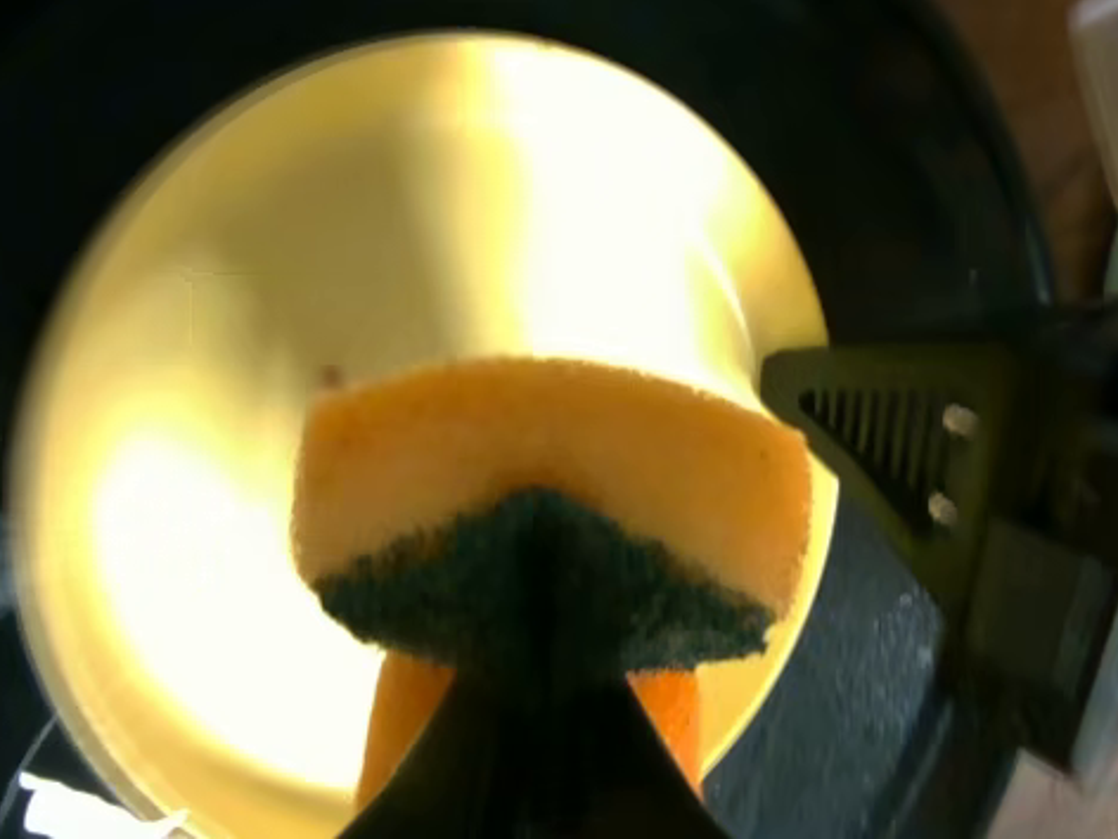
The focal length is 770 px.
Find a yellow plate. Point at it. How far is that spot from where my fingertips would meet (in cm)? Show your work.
Where the fingertips would meet: pixel (532, 686), depth: about 9.5 cm
Yellow plate: pixel (455, 197), depth: about 18.2 cm
Ahead = object depth - fingertip depth = 18.2 - 9.5 = 8.7 cm
Right of the fingertips: about -1.9 cm
Down from the fingertips: about -8.5 cm
Total distance = sqrt(ahead^2 + right^2 + down^2) = sqrt(8.7^2 + (-1.9)^2 + (-8.5)^2) = 12.3 cm
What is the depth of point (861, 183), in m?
0.235
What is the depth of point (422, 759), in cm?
6.5
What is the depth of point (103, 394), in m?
0.155
